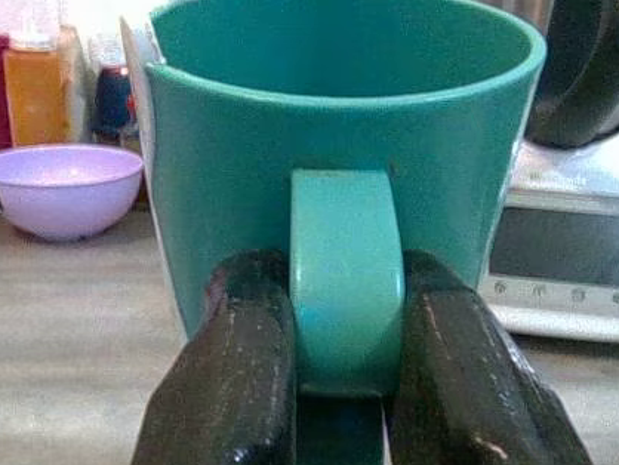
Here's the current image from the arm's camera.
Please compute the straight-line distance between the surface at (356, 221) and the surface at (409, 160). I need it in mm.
About 14 millimeters
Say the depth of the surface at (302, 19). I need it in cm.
About 15.0 centimeters
